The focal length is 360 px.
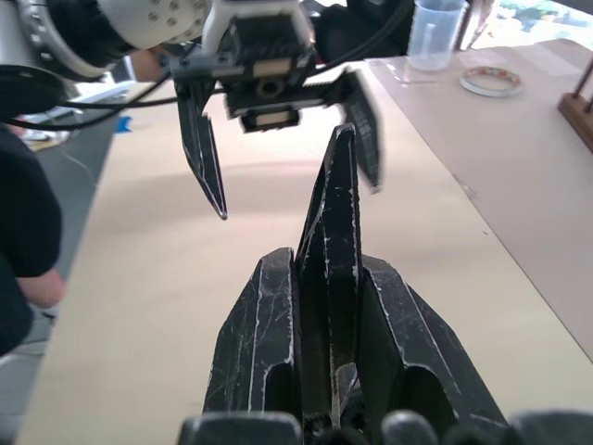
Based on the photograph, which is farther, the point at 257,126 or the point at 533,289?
the point at 533,289

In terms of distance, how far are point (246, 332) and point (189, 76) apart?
154 mm

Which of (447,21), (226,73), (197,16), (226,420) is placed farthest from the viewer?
(447,21)

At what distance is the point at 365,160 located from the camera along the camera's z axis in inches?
7.50

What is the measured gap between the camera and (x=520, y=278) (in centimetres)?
30.6

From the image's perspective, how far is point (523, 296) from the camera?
29.4 centimetres

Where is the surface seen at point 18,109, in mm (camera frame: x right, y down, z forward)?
(-208, -82, 269)

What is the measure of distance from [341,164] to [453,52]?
2.295 ft

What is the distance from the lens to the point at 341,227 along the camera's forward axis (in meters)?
0.08

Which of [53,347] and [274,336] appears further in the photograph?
[53,347]

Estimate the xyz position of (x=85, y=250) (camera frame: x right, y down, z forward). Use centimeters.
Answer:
(-19.6, 3.0, 33.6)

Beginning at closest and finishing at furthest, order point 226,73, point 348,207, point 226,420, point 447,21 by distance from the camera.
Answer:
point 226,420 → point 348,207 → point 226,73 → point 447,21

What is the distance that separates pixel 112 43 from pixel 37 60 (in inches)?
2.10

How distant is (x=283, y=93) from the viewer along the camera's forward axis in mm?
210

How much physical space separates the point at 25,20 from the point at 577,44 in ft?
2.83

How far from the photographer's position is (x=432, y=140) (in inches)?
17.99

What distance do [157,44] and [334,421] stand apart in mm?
270

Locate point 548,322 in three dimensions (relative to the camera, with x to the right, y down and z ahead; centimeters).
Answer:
(19.6, 8.0, 27.7)

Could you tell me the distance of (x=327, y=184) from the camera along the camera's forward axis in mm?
80

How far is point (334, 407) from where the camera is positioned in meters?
0.08

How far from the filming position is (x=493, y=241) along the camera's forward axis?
1.100 ft

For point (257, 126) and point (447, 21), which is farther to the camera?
point (447, 21)

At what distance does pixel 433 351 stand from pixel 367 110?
0.546 feet
